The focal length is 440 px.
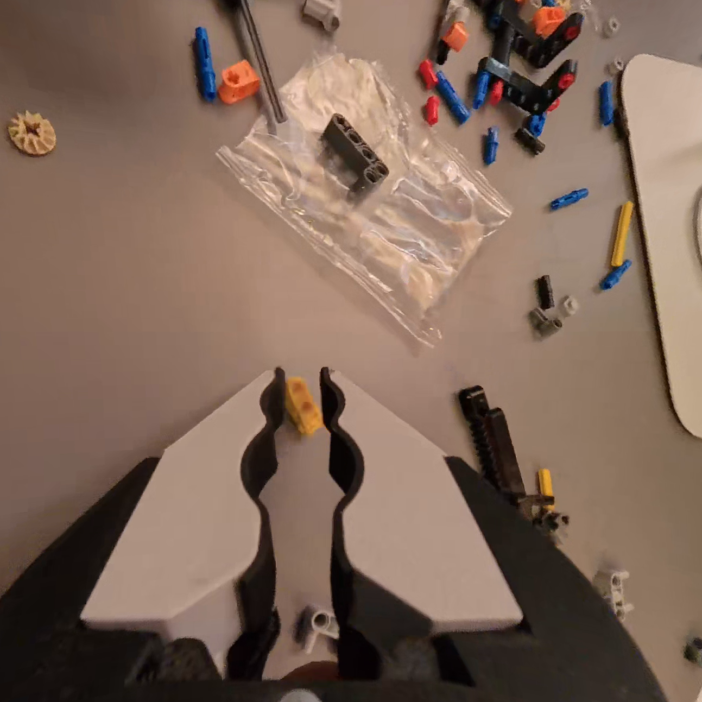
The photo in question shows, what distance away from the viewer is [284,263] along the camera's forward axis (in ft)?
0.568

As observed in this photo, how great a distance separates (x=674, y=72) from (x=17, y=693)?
41.3 cm

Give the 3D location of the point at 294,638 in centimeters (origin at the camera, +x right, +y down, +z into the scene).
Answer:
(-2.2, 10.6, 14.3)

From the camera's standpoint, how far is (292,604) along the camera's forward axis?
0.479 ft

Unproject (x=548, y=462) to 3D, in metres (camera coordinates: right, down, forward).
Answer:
(0.093, 0.058, 0.219)

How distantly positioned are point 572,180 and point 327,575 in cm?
23.7

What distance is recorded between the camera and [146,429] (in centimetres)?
13.6

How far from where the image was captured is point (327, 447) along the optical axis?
0.544ft

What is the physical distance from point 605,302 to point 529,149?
8.9 cm

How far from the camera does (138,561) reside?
63 mm

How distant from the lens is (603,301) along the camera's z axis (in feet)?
0.848

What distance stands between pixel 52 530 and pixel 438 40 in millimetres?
261

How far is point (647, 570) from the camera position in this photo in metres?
0.238

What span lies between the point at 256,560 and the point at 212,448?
0.106ft

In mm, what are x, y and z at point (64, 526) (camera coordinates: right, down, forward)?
(-89, 55, 118)

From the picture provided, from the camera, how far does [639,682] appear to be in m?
0.055

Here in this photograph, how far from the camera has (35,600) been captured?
5.5 cm
